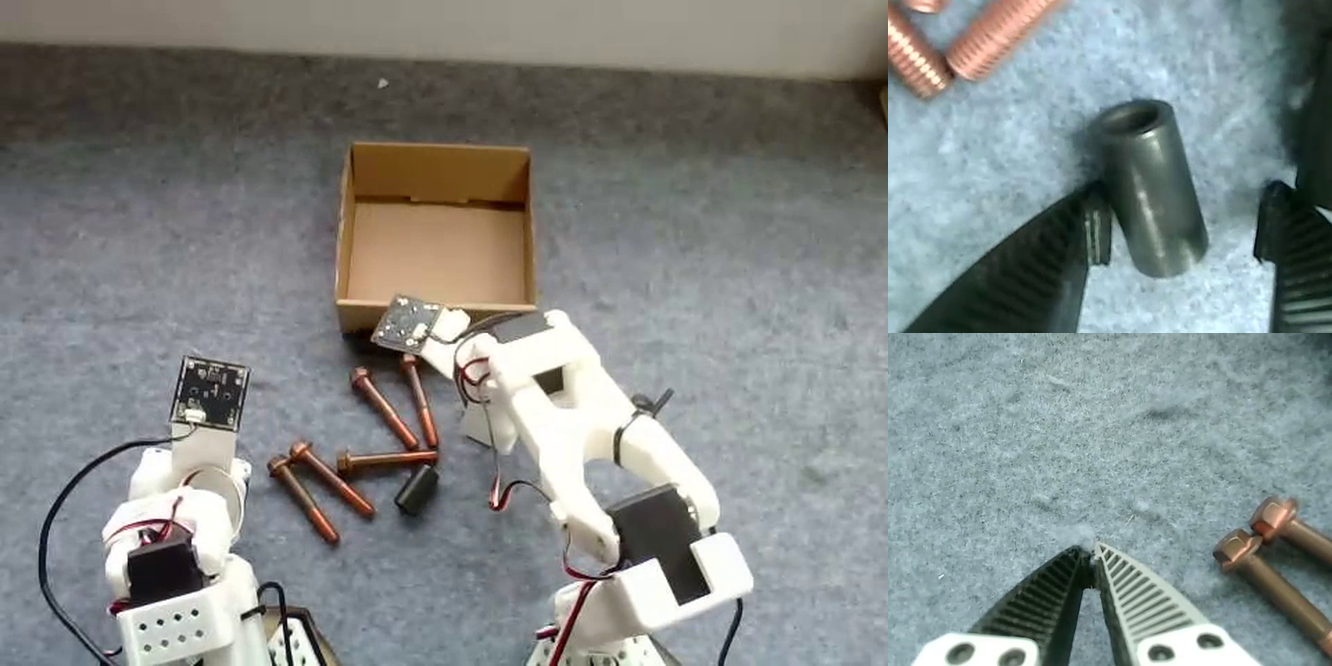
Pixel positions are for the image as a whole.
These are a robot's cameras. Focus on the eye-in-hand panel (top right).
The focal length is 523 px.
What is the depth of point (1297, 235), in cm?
9.9
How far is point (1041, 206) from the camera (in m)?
0.12
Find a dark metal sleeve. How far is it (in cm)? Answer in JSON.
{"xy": [1152, 186], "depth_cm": 10.0}
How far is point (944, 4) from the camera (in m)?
0.10
